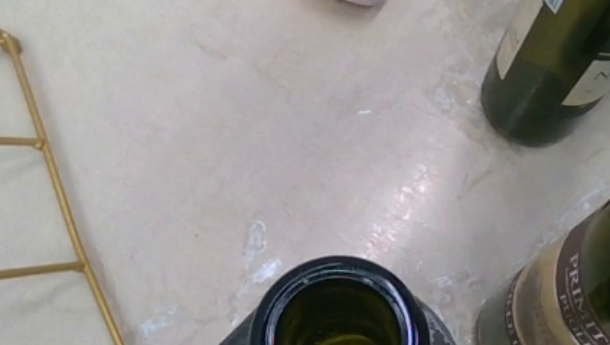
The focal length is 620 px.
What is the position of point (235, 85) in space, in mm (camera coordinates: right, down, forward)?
(-46, -59, 442)

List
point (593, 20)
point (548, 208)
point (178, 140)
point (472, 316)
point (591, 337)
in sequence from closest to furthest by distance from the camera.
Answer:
point (591, 337)
point (593, 20)
point (472, 316)
point (548, 208)
point (178, 140)

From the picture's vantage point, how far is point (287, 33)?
0.458 metres

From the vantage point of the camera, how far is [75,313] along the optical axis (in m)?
0.384

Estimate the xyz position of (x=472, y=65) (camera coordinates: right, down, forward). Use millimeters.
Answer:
(122, -77, 445)

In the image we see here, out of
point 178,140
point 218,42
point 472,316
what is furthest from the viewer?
point 218,42

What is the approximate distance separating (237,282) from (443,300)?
13.0 cm

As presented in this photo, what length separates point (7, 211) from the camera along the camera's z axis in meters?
0.411

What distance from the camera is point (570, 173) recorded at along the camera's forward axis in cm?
41.0

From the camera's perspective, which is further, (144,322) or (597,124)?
(597,124)

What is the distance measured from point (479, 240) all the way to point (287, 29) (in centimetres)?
20.3

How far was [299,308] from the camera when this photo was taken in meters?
0.120

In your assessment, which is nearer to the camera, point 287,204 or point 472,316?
point 472,316

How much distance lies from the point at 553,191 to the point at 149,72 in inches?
11.37

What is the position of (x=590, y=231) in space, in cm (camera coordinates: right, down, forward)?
(10.5, 2.2, 21.7)

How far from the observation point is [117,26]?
46.2cm

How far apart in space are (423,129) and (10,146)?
0.272 metres

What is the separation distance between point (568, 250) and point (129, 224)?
0.276m

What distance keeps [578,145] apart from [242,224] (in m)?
0.238

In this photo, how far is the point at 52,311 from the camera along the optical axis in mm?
386

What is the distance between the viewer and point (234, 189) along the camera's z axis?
1.353 feet

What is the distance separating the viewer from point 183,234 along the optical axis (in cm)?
40.2
